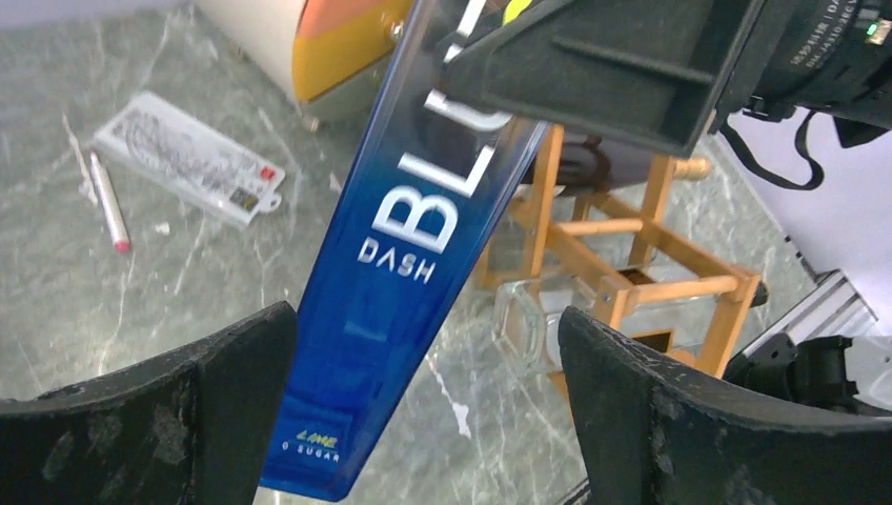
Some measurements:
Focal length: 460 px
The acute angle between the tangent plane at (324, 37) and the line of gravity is 1°.
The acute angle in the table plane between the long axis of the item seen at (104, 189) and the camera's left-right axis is 63°.
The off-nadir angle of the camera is 26°.
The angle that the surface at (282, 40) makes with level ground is 82°.
